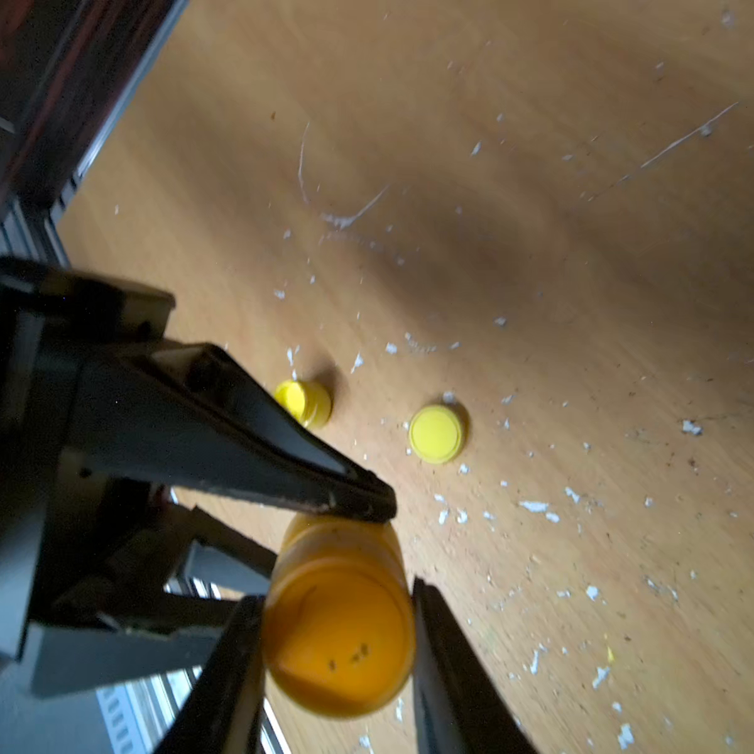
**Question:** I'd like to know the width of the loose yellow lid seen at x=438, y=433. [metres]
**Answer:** 0.032 metres.

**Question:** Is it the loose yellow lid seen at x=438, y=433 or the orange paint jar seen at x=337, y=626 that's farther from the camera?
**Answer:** The loose yellow lid.

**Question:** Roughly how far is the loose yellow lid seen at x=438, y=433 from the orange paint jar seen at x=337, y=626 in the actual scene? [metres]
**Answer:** 0.185 metres.

